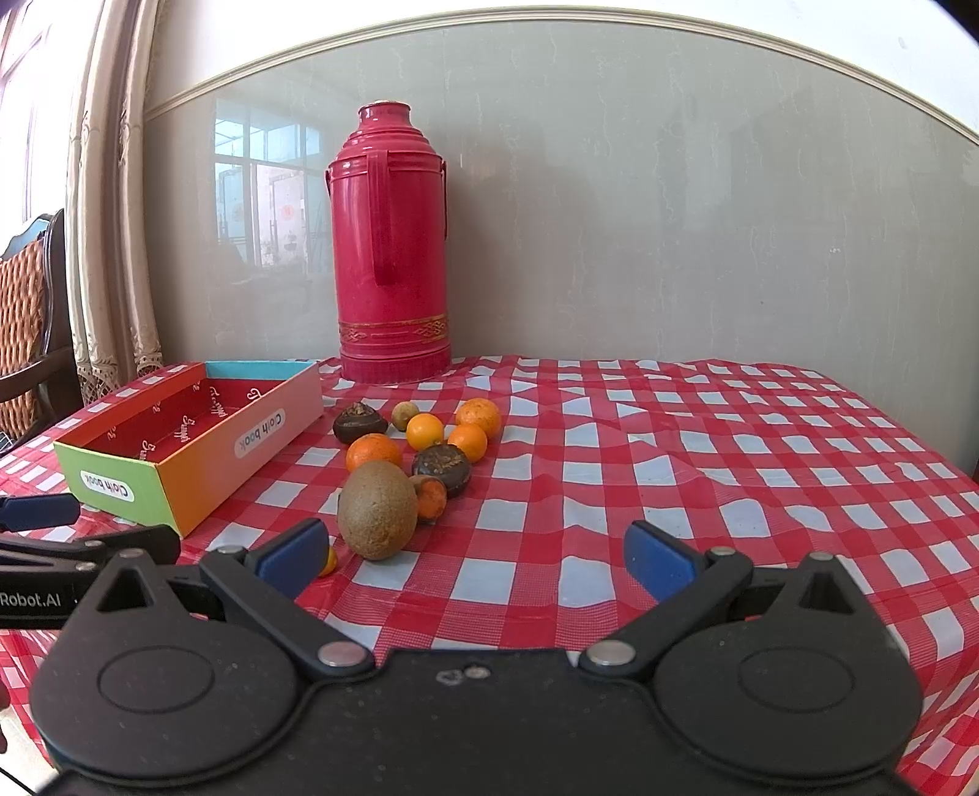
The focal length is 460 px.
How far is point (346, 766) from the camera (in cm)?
3.6
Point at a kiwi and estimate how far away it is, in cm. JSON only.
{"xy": [378, 510], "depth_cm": 23.7}
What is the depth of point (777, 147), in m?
0.487
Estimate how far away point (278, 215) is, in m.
0.649
